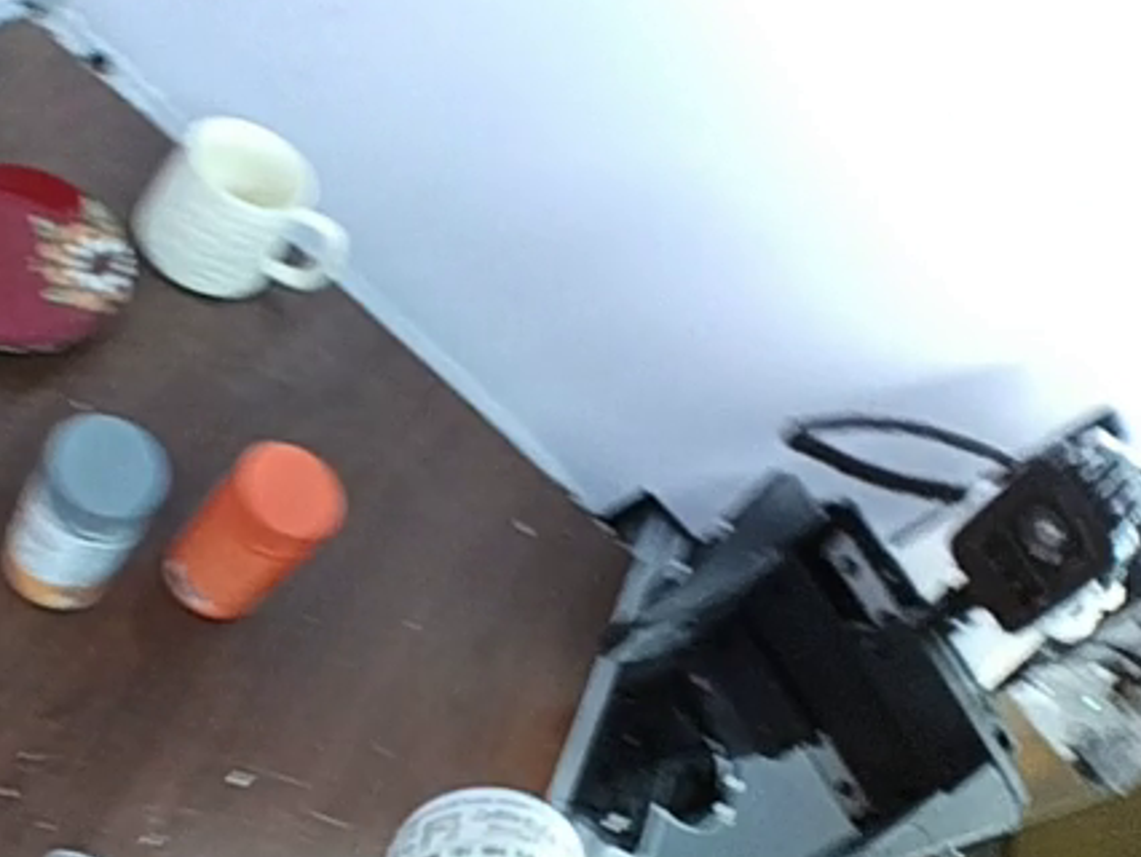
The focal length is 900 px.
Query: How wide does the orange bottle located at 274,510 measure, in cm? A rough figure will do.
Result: 5cm.
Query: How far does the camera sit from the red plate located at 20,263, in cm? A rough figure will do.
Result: 50cm.
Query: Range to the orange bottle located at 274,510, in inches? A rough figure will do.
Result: 16in.
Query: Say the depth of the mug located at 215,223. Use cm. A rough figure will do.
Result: 54cm.
